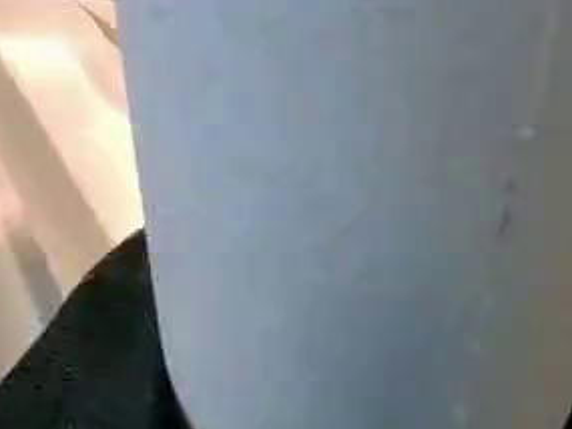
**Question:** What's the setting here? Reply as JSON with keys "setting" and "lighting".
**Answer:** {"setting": "unclear, the view is mostly blocked by a close-up surface", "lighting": "bright and warm at the upper left"}

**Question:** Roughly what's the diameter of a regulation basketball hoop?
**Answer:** A regulation basketball hoop is about 18 inches (46 cm) across on the inside.

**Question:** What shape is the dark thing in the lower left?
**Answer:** It's a dark patch with a sloping, curved upper edge.

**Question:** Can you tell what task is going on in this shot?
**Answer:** No, a close-up pale surface blocks most of the view, so the task isn't clear.

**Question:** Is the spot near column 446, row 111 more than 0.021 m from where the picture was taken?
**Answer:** Yes

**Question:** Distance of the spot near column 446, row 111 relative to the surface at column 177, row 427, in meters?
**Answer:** It's about 0.045 m.

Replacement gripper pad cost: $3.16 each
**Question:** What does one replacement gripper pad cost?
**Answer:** $3.16 each

